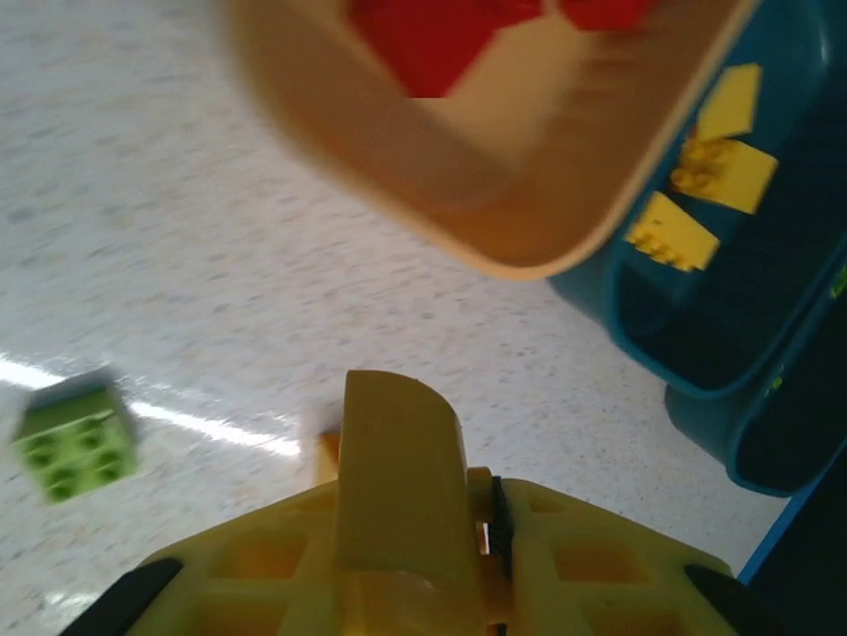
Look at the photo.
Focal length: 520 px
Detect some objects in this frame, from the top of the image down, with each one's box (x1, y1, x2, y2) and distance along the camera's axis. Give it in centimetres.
- red toy block: [349, 0, 496, 98], 17.9 cm
- teal plastic bin: [551, 0, 847, 399], 32.4 cm
- orange plastic bin: [229, 0, 758, 280], 24.6 cm
- yellow toy block: [696, 64, 762, 140], 25.7 cm
- yellow toy block: [671, 139, 778, 215], 27.5 cm
- yellow toy block: [626, 192, 720, 272], 26.8 cm
- teal plastic bin: [666, 241, 847, 496], 42.3 cm
- green toy block: [12, 372, 136, 504], 18.7 cm
- yellow toy block: [316, 432, 340, 485], 25.3 cm

